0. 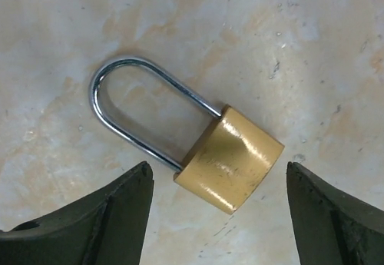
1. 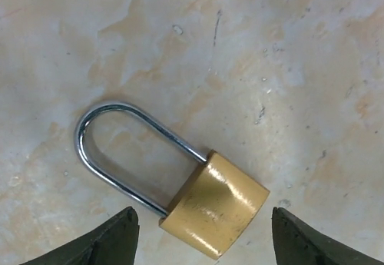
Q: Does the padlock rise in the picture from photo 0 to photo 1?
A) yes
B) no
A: B) no
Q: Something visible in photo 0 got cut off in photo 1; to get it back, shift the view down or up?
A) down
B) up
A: A) down
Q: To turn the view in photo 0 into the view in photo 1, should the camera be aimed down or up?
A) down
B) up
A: B) up
